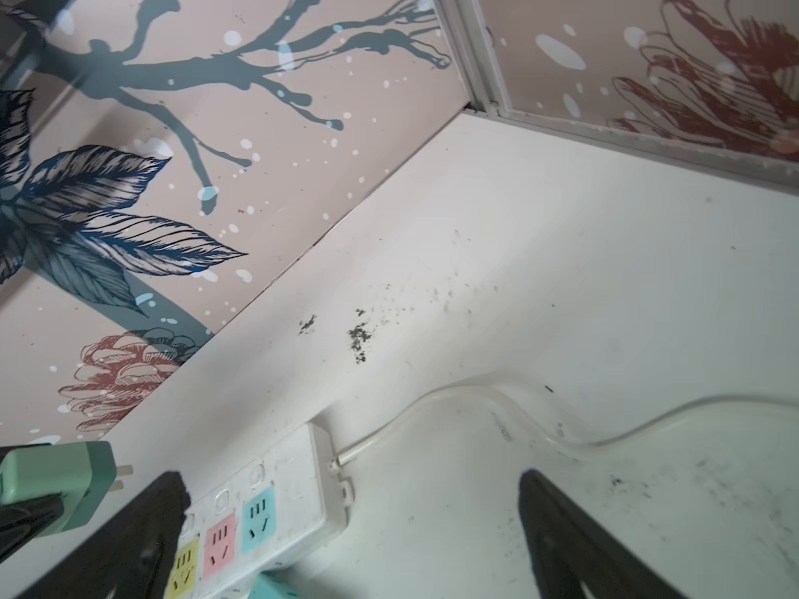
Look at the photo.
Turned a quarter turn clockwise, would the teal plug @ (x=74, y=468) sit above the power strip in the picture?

yes

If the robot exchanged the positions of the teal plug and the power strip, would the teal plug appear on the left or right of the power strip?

right

